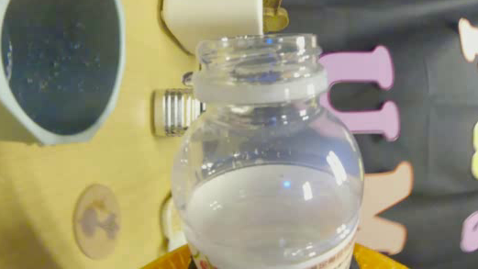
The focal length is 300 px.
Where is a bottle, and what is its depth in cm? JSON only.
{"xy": [265, 180], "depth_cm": 8.2}
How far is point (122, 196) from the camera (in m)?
0.285
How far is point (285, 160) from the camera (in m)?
0.084
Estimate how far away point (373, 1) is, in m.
0.963
